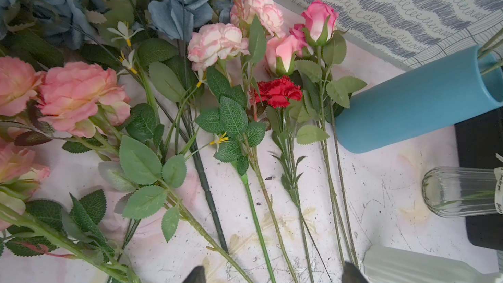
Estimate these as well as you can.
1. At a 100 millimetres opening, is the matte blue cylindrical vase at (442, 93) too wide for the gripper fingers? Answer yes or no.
No
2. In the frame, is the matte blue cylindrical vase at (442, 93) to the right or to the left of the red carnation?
Right
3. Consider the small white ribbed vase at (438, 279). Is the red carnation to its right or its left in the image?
Left
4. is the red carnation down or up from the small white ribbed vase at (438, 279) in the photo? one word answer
Up
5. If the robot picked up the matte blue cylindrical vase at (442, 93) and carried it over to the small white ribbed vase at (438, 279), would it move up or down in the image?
Down
